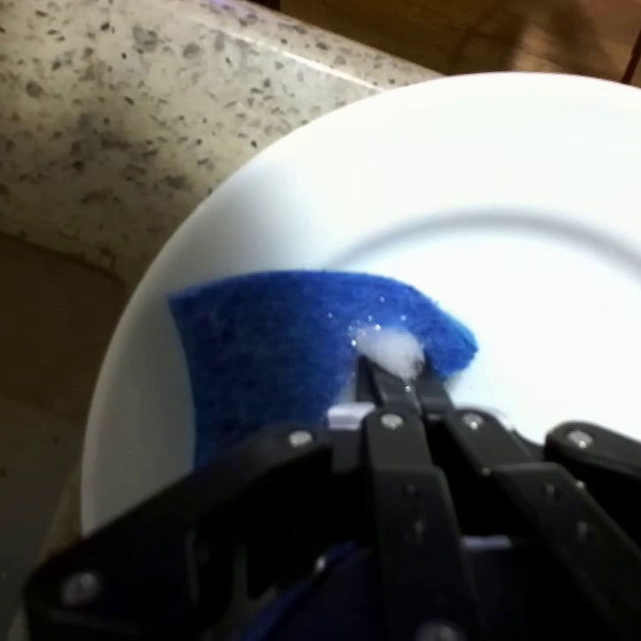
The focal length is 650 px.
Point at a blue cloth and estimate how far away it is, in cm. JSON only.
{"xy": [268, 347], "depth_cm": 16.9}
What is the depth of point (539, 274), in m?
0.18
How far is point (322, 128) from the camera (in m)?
0.17
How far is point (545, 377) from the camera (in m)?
0.18
